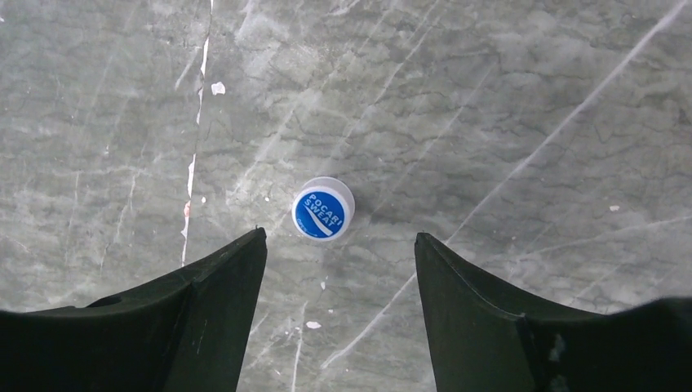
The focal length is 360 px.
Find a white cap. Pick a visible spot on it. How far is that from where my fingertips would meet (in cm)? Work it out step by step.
Where the fingertips would meet: at (338, 239), depth: about 14.9 cm
White cap: at (323, 210), depth: about 17.2 cm
Forward = object depth - fingertip depth = 17.2 - 14.9 = 2.3 cm
Right of the fingertips: about -0.8 cm
Down from the fingertips: about -1.1 cm
Distance = sqrt(forward^2 + right^2 + down^2) = sqrt(2.3^2 + (-0.8)^2 + (-1.1)^2) = 2.7 cm
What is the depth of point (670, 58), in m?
0.15
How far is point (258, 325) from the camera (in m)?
0.22
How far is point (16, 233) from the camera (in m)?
0.22
